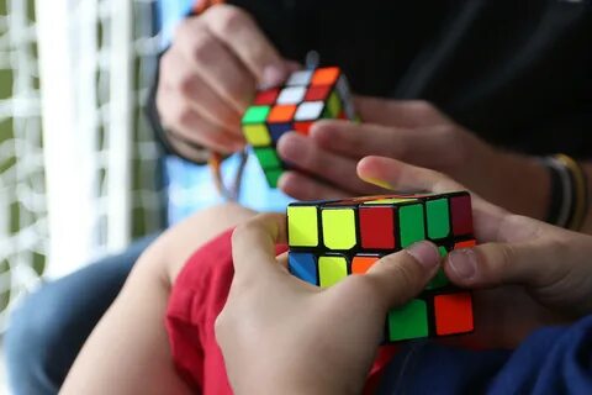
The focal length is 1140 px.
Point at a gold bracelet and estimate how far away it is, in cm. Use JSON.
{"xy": [577, 190], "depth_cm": 66.7}
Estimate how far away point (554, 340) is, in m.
0.44
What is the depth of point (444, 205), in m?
0.46
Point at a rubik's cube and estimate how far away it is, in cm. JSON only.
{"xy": [379, 236], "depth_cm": 46.0}
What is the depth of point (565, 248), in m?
0.48
